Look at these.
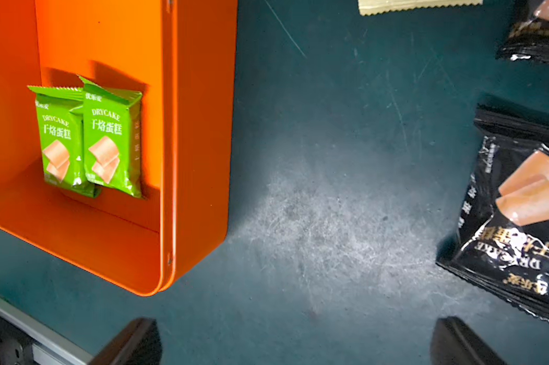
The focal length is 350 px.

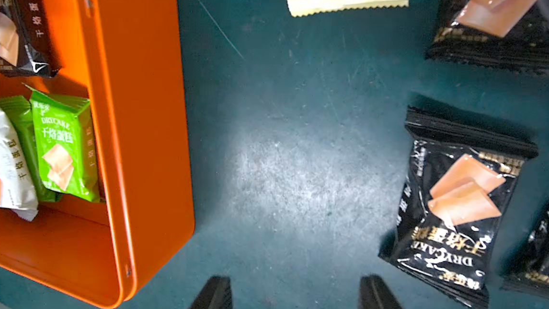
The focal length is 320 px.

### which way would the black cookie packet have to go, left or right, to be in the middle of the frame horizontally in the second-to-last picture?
Left.

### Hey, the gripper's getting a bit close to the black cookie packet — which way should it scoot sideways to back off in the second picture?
Left.

